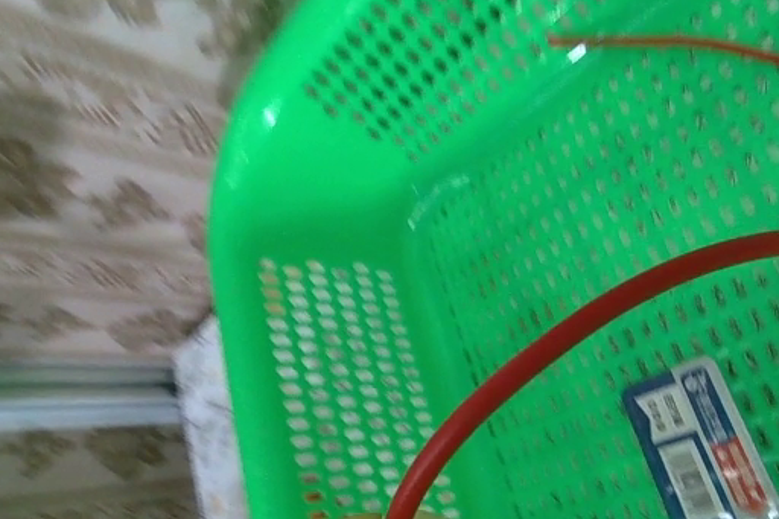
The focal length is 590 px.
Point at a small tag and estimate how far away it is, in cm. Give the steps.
Location: (714, 483)
Edge pixels: (655, 476), (748, 434)
Size in the image = √((748 − 655)² + (476 − 434)²) = 102 px
Real size ≈ 3.3 cm
Depth = focal length × real size / size in the image = 590 × 3.3 / 102 = 19.1 cm
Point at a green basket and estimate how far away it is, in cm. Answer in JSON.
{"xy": [440, 178], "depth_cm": 28.2}
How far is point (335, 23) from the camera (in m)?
0.213
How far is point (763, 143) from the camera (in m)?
0.190
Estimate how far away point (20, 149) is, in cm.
28.9
